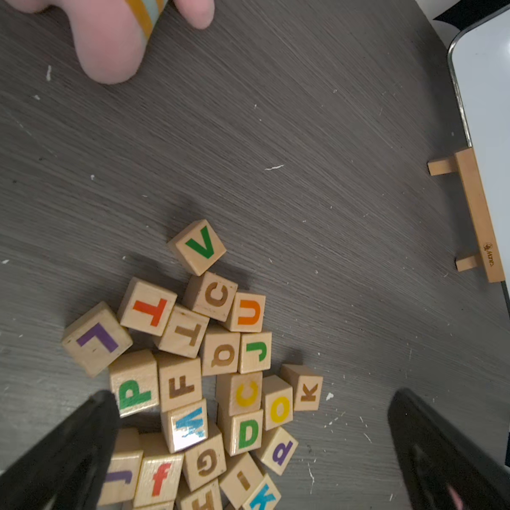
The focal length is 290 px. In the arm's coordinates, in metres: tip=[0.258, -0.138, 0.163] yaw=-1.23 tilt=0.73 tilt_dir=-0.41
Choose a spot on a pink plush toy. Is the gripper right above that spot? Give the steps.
Pink plush toy: pixel (111, 25)
Spot straight below the gripper: (156, 333)
Error right in the picture ≈ -0.033 m
Error up in the picture ≈ 0.173 m
Picture right, in the arm's axes = (cos(yaw), sin(yaw)) = (cos(-1.23), sin(-1.23)) = (0.334, -0.942)
Picture up, in the arm's axes = (-sin(yaw), cos(yaw)) = (0.942, 0.334)
Move = error right · picture right + error up · picture up = -0.033 · (0.334, -0.942) + 0.173 · (0.942, 0.334) = (0.152, 0.089) m
Goal = tip + move = (0.258, -0.138) + (0.152, 0.089) = (0.410, -0.049) m
Distance to move = √(0.152² + 0.089²) = 0.176 m
Lined up (within 0.02 m)? 0.176 ≥ 0.02, so no
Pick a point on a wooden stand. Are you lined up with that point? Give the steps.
Wooden stand: pixel (460, 163)
Spot straight below the gripper: (156, 333)
Error right in the picture ≈ 0.396 m
Error up in the picture ≈ 0.166 m
Picture right, in the arm's axes = (cos(yaw), sin(yaw)) = (cos(-1.23), sin(-1.23)) = (0.334, -0.942)
Picture up, in the arm's axes = (-sin(yaw), cos(yaw)) = (0.942, 0.334)
Move = error right · picture right + error up · picture up = 0.396 · (0.334, -0.942) + 0.166 · (0.942, 0.334) = (0.289, -0.318) m
Goal = tip + move = (0.258, -0.138) + (0.289, -0.318) = (0.547, -0.456) m
Distance to move = √(0.289² + (-0.318)²) = 0.430 m
Lined up (within 0.02 m)? 0.430 ≥ 0.02, so no
